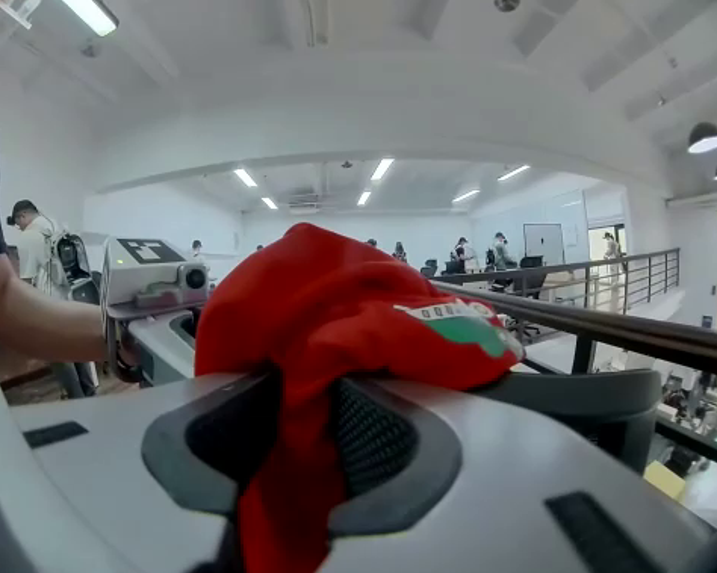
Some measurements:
camera to point <150, 340> distance pls
I need it in meters. Leave out the unit.
0.10
Need depth of point <409, 191> from the camera. I need it in meters. Leave out the unit.
4.67
Quick one: point <431, 88> nearer the lens than point <480, 197>? Reply YES or NO.
YES
For this image, determine the depth of point <238, 58>. I need it in meters. Leave out the unit.
1.49
How far away from the viewer does point <273, 100> sit? I need it in meters. Leave out the unit.
1.71
how far away is point <241, 108> from the camera in this shot
I need it in meters. Leave out the unit.
1.66
